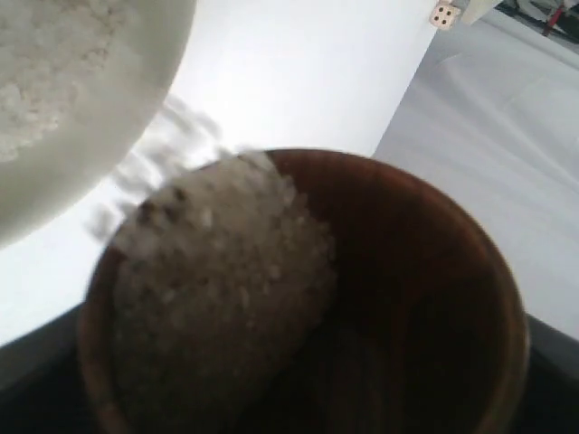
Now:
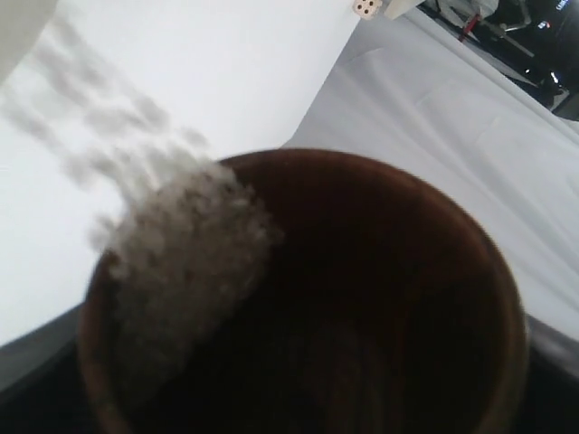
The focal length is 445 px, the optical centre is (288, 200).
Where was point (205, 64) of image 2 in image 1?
[291, 96]
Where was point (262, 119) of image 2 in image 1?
[344, 141]
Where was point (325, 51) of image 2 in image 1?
[403, 67]
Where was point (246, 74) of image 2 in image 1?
[328, 100]
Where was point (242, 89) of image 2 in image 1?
[325, 114]
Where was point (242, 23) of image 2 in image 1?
[323, 53]
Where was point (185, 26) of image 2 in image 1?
[273, 64]
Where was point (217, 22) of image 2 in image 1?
[301, 55]
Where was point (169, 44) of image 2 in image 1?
[260, 83]
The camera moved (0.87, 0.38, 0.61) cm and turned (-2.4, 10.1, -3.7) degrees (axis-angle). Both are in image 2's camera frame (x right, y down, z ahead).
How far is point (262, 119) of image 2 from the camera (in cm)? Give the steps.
Same point in image 1: (344, 141)
Lens distortion: small
With the camera's turn undone = (344, 141) rotated by (2.4, -10.1, 3.7) degrees = (270, 124)
Shift in x = 270 - 262 = 8 px, too small to triangulate
Depth by eye ~ 55.2 cm
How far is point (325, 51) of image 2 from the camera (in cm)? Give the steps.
Same point in image 1: (403, 67)
Lens distortion: small
With the camera's turn undone = (403, 67) rotated by (2.4, -10.1, 3.7) degrees = (332, 56)
Shift in x = 332 - 325 = 7 px, too small to triangulate
Depth by eye ~ 58.3 cm
